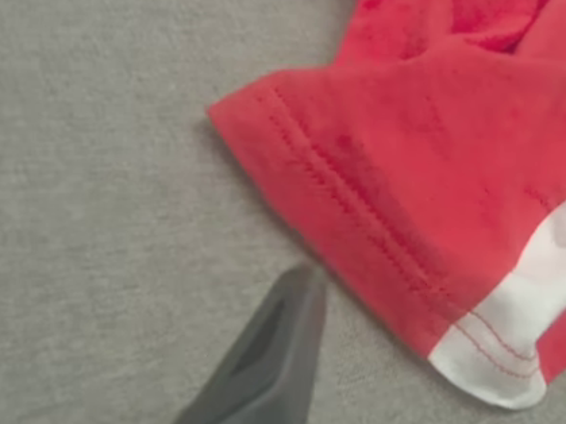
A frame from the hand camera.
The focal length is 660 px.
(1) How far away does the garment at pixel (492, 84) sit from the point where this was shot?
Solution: Somewhere near 17.4cm.
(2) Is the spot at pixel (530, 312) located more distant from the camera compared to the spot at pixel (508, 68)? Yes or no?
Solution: No
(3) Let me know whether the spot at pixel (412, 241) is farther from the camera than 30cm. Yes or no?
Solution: No
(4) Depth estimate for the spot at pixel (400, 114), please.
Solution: Estimated at 16.3cm.
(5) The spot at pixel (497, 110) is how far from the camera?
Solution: 17.4cm or so.
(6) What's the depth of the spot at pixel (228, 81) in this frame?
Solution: Around 19.4cm.
